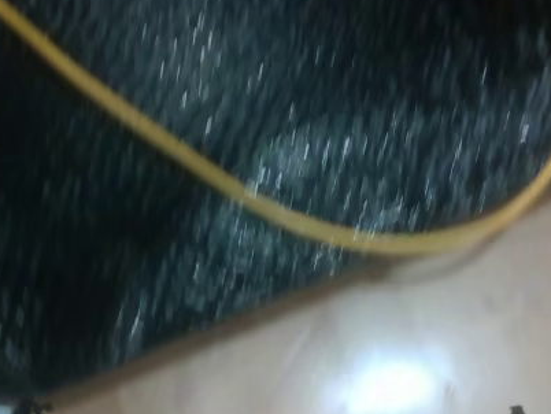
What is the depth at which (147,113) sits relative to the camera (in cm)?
45.1

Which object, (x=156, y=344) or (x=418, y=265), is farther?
(x=418, y=265)

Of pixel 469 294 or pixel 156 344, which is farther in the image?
pixel 469 294

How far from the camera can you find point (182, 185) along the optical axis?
1.446 ft

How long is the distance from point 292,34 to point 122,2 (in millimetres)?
97

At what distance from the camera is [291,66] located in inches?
17.88

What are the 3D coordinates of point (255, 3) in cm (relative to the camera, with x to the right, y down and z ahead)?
(-1.1, -11.3, 46.4)

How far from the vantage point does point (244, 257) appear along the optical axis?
430mm

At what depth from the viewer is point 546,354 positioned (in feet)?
1.496

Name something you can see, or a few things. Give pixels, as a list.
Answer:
- cable [378,243]

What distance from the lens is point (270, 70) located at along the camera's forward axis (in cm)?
45.4

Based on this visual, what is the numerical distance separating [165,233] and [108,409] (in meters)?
0.106

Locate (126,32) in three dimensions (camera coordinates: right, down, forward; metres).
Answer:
(-0.082, -0.096, 0.463)

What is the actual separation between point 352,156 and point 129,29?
143 mm

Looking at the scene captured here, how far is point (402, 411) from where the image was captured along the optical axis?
1.485 feet

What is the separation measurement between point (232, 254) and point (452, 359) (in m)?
0.136

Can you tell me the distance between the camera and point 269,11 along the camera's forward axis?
18.20 inches
